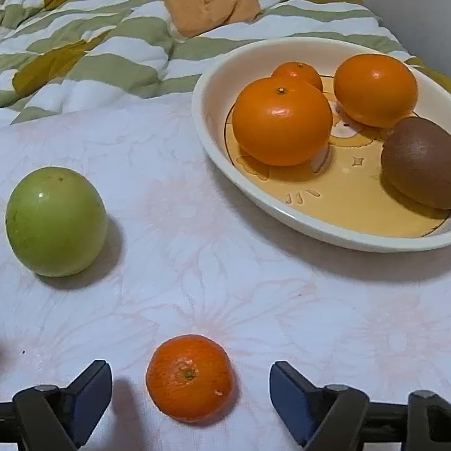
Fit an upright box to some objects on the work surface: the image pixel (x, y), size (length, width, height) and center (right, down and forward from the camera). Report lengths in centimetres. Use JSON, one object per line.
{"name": "green apple", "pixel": [56, 220], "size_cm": [4.8, 4.0, 4.9], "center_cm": [-8.1, 0.2, 18.6]}

